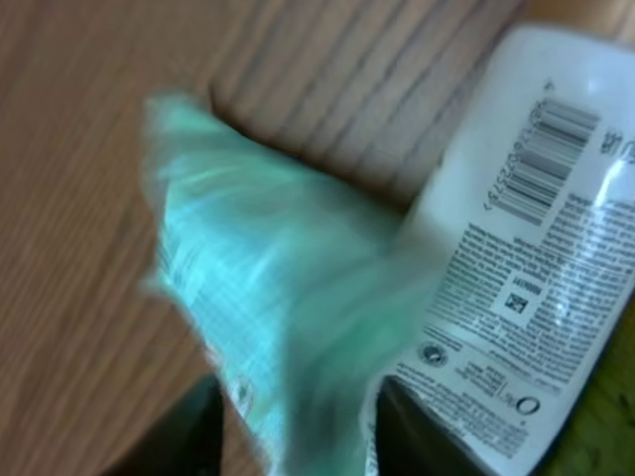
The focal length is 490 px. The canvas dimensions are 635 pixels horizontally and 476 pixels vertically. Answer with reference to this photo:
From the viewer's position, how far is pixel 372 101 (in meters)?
0.159

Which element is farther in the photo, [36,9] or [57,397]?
[57,397]

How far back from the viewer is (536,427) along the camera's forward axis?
0.120m

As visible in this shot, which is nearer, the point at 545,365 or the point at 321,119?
the point at 545,365

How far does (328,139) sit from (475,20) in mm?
58

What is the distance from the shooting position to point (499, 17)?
14.3cm

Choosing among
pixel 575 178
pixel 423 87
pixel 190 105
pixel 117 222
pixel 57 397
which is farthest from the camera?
pixel 57 397

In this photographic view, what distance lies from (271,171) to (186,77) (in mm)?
53

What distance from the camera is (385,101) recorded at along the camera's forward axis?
15.8cm

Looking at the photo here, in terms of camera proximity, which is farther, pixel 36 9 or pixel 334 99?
pixel 36 9

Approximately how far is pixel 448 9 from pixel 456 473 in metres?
0.132

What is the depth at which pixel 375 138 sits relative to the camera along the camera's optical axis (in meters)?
0.161

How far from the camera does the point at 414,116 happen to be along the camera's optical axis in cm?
15.6

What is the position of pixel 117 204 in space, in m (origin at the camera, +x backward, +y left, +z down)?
(-0.201, 0.084, -0.014)

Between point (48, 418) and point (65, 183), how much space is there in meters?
0.121

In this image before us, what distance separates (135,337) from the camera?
0.690 ft

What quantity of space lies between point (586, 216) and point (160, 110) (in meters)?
0.150

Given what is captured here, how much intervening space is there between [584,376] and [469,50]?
0.096 m

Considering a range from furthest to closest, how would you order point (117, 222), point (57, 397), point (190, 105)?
point (57, 397)
point (117, 222)
point (190, 105)

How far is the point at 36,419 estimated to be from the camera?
0.242 m

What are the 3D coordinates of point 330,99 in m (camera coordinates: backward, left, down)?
(-0.163, -0.004, -0.047)

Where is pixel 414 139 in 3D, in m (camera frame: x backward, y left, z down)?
(-0.157, -0.031, -0.032)

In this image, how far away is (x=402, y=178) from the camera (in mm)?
160
